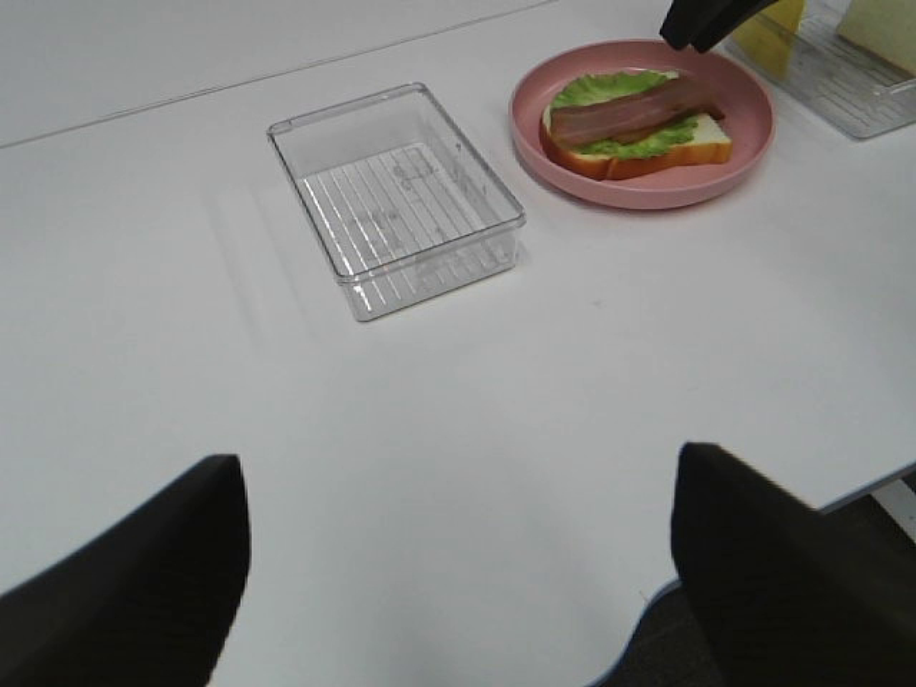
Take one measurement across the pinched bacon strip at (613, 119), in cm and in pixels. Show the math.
Real size ≈ 13.2 cm
Edges: (553, 135), (711, 95)
Size in the image = √((711 - 553)² + (135 - 95)²) = 163 px
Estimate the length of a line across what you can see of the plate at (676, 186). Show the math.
Real size ≈ 20.4 cm
Edges: (511, 124), (773, 124)
Size in the image = 773 - 511 = 262 px
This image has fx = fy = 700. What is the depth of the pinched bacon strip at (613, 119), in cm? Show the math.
Distance from the camera = focal length · real size / size in the image = 700 · 13.2 / 163 = 56.7 cm
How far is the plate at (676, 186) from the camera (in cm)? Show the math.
Distance from the camera = focal length · real size / size in the image = 700 · 20.4 / 262 = 54.5 cm
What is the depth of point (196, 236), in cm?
54.1
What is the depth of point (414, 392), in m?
0.436
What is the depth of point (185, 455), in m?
0.414
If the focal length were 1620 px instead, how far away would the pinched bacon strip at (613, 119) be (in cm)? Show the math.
Distance from the camera = focal length · real size / size in the image = 1620 · 13.2 / 163 = 131.2 cm
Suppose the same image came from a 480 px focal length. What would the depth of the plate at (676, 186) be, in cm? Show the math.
Distance from the camera = focal length · real size / size in the image = 480 · 20.4 / 262 = 37.4 cm
